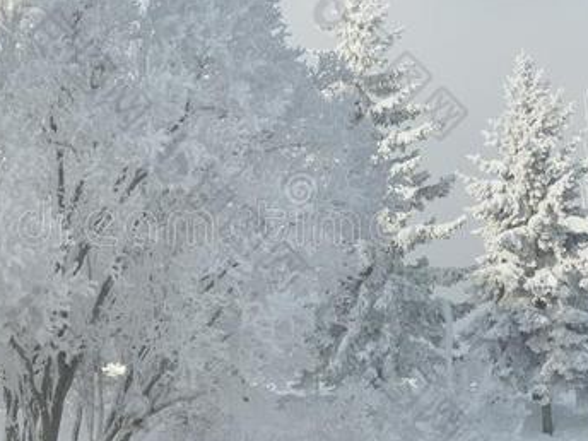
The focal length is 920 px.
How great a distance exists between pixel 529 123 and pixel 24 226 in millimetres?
20014

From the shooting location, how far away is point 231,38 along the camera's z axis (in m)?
9.50

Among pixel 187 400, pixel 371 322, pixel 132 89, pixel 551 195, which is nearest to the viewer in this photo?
pixel 132 89

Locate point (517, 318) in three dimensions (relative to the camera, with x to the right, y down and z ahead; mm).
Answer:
(5791, 2557, 24553)

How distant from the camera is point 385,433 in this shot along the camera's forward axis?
11.1 metres

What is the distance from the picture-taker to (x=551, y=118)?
2565cm

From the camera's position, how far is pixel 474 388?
10019 mm

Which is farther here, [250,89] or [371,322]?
[371,322]

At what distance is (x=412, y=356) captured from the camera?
70.4 ft

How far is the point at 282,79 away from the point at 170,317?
10.0 feet

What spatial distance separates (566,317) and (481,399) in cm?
1516

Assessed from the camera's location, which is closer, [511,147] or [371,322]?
[371,322]

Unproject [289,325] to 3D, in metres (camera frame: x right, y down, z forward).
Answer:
(-0.05, 1.06, 9.32)

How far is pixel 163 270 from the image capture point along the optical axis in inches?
380

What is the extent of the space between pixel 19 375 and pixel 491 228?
17839 mm

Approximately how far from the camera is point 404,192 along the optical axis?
2250 centimetres

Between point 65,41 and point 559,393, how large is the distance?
741 inches

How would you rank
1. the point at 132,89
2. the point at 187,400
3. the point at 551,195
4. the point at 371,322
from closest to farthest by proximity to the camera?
the point at 132,89 → the point at 187,400 → the point at 371,322 → the point at 551,195

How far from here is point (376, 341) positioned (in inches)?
835

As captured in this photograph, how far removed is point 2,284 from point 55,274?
0.76 metres

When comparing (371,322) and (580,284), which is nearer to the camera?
(371,322)

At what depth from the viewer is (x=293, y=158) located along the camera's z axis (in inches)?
432

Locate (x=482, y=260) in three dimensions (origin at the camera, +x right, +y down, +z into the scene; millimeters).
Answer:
(5156, 1096, 25715)
